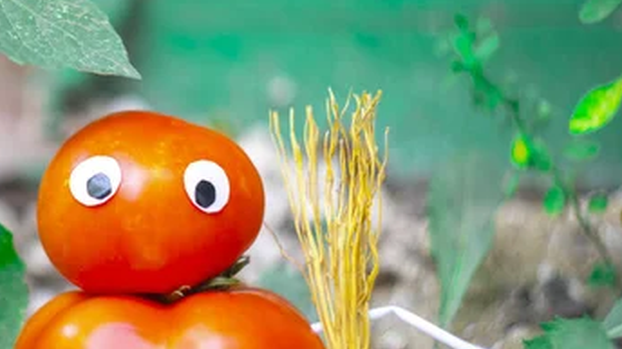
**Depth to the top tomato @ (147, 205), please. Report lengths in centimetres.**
It's about 40.2 centimetres away.

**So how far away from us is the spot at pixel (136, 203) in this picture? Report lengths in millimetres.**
Roughly 402 millimetres.

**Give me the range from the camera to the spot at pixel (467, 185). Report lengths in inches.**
That's 19.9 inches.

